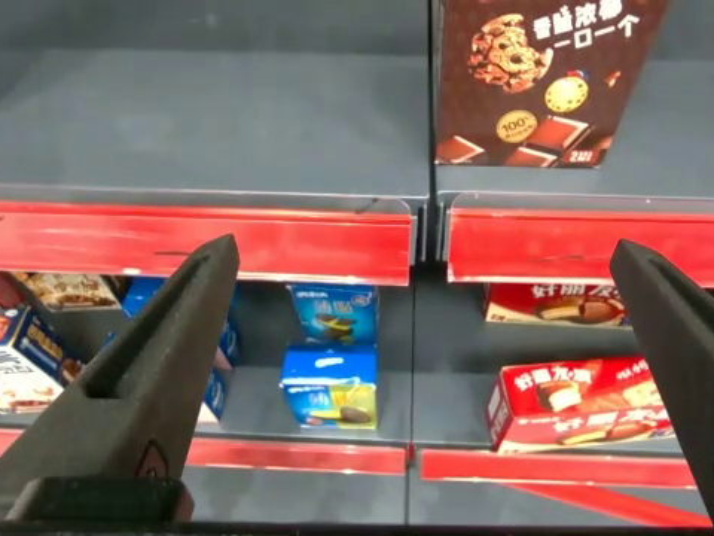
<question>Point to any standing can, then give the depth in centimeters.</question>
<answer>not in view</answer>
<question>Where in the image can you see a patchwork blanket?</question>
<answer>not in frame</answer>
<question>Locate a red rail and estimate the distance from the camera (centimeters).</question>
<answer>165,238, 27 centimetres</answer>
<question>From the camera, how far is the brown box at 545,75? Roughly is fine.</question>
<answer>22 centimetres</answer>
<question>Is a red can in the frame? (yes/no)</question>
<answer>no</answer>
